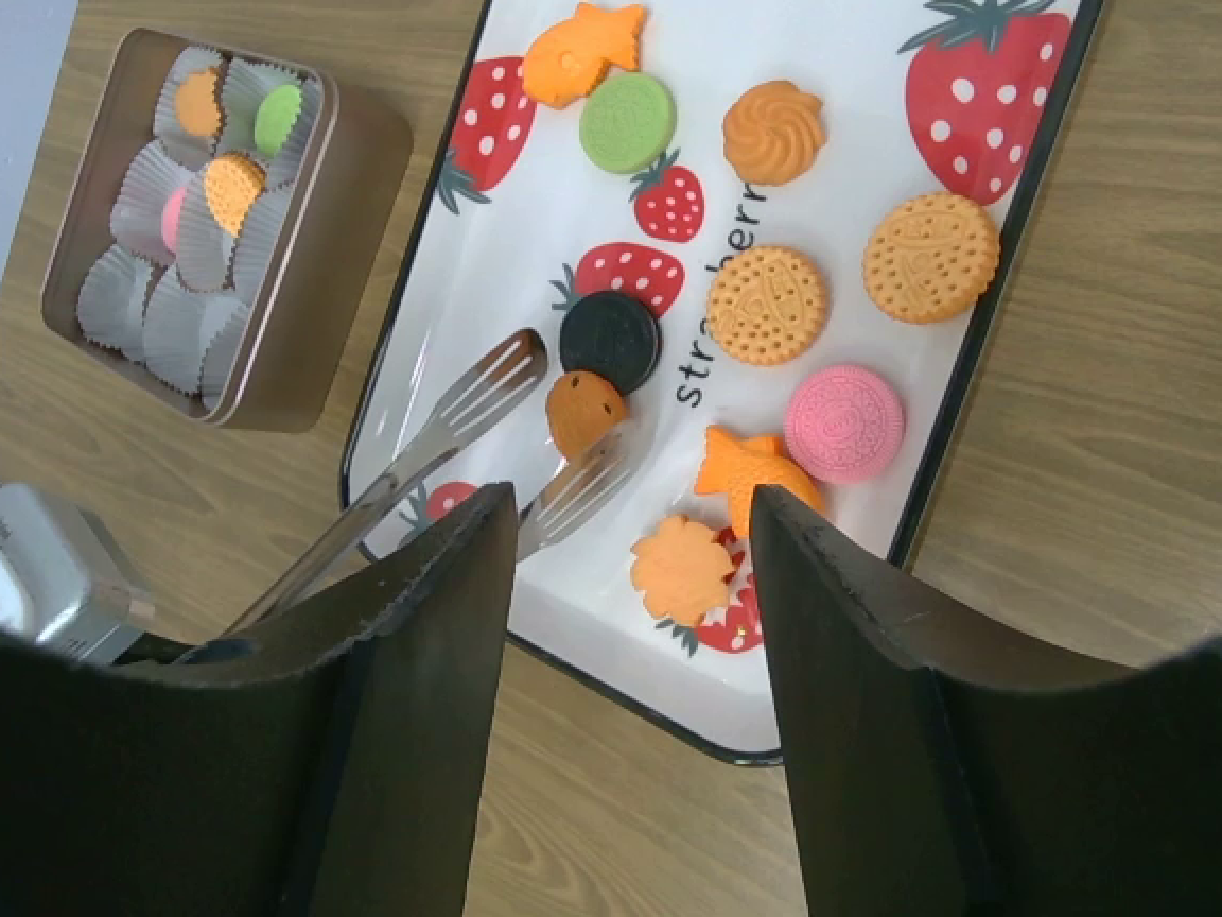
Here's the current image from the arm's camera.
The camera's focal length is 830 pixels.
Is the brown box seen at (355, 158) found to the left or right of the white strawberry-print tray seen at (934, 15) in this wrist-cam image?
Left.
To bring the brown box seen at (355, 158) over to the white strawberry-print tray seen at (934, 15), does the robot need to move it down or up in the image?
Up.
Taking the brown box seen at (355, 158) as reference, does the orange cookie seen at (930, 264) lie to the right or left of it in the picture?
Right.
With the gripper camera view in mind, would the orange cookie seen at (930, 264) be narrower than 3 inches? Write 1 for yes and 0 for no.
1
